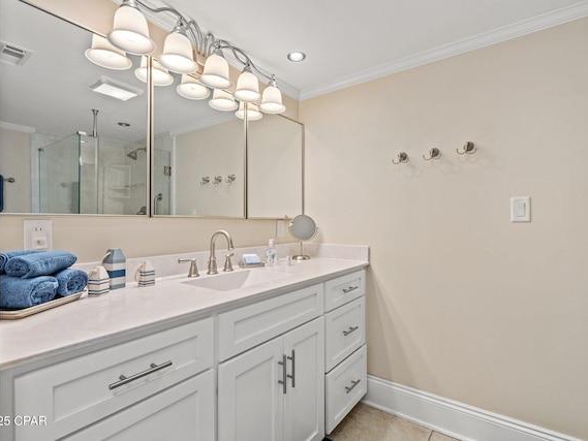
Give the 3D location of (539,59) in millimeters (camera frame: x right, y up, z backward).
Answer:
(1220, 799, -1492)

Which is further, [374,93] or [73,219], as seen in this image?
[374,93]

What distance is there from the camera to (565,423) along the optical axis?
1409 mm

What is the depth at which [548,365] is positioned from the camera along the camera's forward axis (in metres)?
1.46

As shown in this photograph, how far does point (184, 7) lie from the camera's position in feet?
4.80

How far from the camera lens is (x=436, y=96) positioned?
1.79 metres

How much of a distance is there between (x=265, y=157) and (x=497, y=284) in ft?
5.22

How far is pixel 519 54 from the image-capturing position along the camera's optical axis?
5.07 ft

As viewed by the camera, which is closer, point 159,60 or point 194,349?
point 194,349

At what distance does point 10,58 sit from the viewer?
112cm

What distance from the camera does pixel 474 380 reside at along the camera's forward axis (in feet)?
5.42

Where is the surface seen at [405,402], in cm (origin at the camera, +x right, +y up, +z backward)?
(68, -111, -185)

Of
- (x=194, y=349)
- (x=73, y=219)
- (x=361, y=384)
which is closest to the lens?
(x=194, y=349)

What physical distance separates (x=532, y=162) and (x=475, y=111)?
40 centimetres

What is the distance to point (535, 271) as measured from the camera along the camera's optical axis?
149 centimetres

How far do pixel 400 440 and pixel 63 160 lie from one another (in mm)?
2085

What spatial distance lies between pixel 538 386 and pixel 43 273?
2.14m

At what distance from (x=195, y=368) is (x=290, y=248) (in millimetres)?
1375

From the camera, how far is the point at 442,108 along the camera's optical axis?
176 cm

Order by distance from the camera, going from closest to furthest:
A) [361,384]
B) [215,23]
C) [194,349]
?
[194,349] < [215,23] < [361,384]

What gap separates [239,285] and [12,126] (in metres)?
1.15

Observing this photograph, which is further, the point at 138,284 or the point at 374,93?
the point at 374,93

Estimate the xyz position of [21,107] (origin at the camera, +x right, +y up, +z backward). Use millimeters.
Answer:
(-979, 405, -1138)
